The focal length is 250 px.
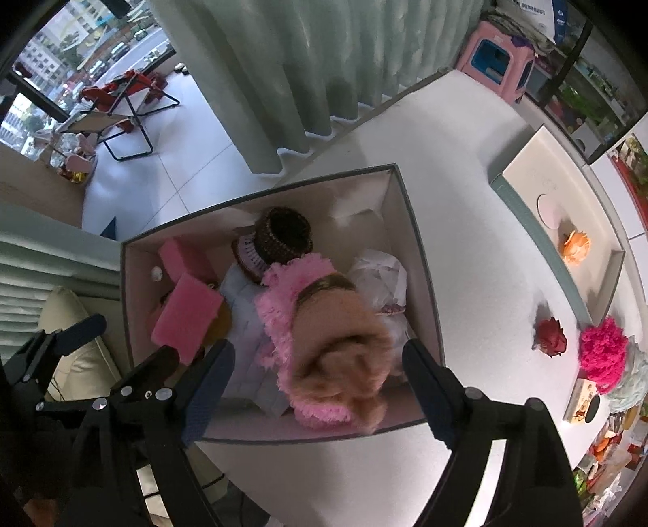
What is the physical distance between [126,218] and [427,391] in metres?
1.40

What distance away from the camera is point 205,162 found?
93.8cm

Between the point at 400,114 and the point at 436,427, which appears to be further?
the point at 400,114

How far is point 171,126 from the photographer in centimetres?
102.9

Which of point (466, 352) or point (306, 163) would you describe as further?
point (306, 163)

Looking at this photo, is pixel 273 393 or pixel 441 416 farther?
pixel 273 393

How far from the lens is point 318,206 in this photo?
0.23 meters

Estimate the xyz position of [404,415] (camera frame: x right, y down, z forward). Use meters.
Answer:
(0.065, 0.104, 0.159)

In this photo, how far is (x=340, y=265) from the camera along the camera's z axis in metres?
0.26

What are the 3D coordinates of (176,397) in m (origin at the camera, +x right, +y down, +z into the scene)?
(-0.049, 0.042, 0.069)

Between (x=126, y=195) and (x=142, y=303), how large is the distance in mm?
1262

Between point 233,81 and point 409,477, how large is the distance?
811mm

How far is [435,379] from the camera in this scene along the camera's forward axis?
81 millimetres

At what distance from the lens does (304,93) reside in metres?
0.62

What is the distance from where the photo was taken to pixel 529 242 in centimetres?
23.5

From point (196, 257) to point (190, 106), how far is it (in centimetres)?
135.8

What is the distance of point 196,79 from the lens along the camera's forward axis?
15.73 inches

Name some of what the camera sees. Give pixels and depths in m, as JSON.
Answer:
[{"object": "box", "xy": [417, 243], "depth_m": 0.165}, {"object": "desk", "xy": [465, 170], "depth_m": 0.259}]
